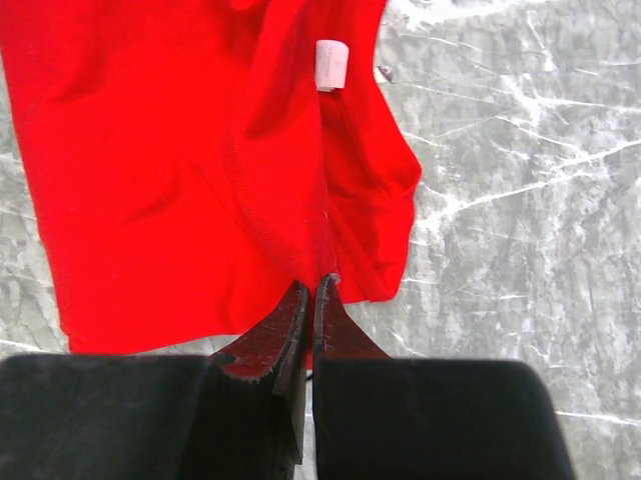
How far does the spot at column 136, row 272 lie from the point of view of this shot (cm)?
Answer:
22 centimeters
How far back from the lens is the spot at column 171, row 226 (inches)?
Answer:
9 inches
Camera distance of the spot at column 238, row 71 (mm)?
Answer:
215 millimeters
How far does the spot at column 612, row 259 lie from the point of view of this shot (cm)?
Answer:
25 centimeters
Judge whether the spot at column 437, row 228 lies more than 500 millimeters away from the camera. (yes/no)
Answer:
no
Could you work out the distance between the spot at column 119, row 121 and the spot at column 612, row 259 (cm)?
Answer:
31 centimeters
